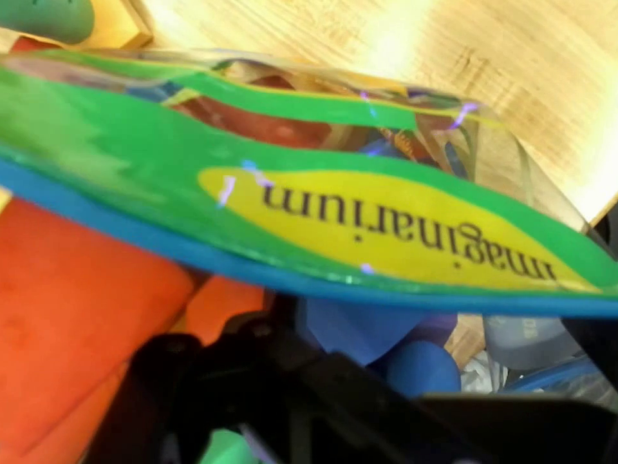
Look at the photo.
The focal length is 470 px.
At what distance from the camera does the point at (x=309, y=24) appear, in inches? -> ~13.1 inches
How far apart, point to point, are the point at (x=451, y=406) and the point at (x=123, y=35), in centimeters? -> ~34.2 centimeters
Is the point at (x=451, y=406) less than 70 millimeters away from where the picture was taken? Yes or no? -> no
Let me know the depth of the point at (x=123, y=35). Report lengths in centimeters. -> ~34.1 centimeters
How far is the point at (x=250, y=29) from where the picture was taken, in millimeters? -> ~342 millimeters
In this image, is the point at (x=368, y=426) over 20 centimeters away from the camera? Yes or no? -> no
